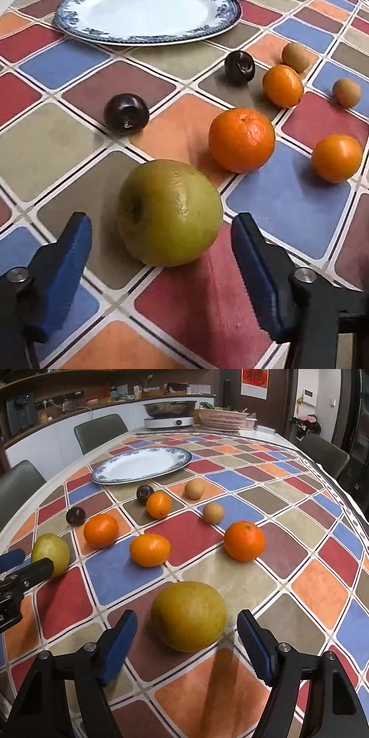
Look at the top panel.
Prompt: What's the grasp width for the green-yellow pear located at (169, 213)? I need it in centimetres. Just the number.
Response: 4.5

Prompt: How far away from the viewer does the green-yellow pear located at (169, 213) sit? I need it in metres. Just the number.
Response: 0.111

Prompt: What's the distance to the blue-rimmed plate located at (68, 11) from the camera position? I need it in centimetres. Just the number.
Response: 30.7

